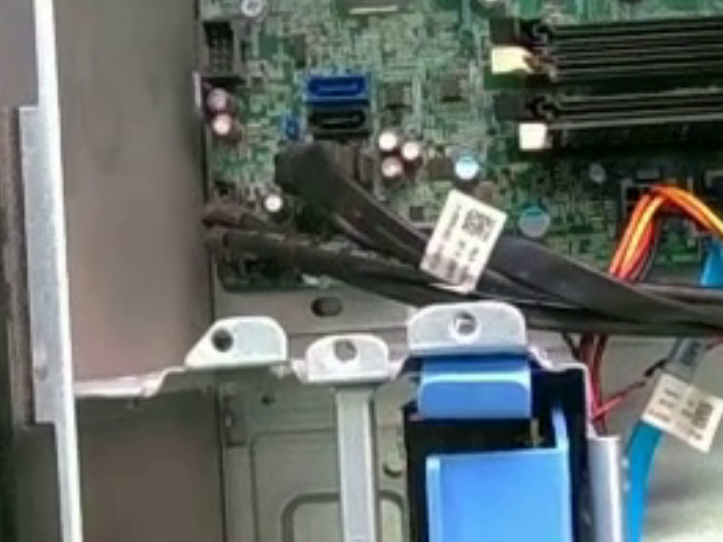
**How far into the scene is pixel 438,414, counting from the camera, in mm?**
156

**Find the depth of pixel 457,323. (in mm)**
159

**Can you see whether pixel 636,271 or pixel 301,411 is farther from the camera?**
pixel 301,411

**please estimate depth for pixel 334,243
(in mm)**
252

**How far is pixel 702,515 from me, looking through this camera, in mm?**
302

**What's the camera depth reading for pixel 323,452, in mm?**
316

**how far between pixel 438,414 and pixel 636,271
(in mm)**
116

